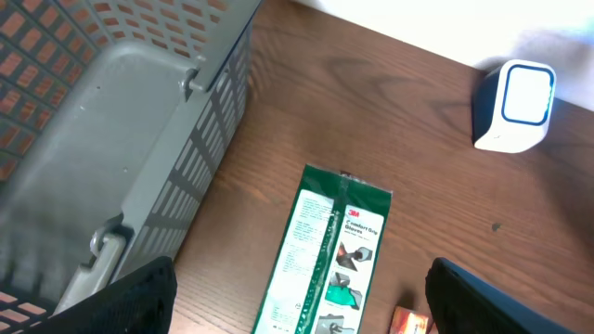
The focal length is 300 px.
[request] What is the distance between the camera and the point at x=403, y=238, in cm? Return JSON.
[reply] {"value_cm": 44.6}
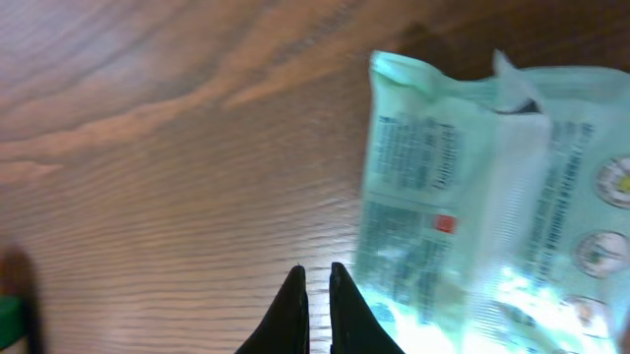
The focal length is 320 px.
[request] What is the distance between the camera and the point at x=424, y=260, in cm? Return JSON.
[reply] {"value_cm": 11.7}
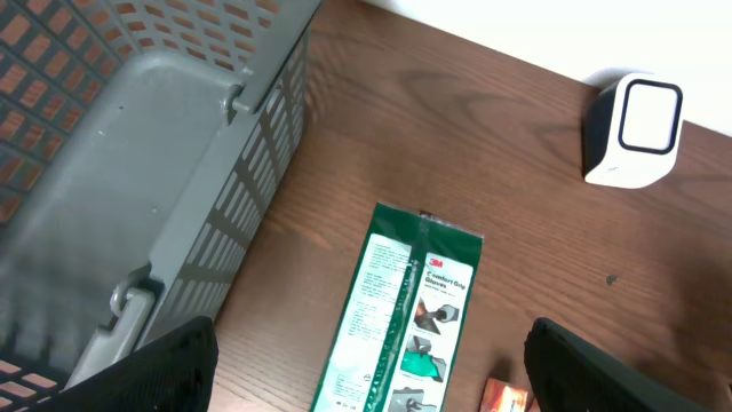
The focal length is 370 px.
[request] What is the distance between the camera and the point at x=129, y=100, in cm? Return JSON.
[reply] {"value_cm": 44.1}
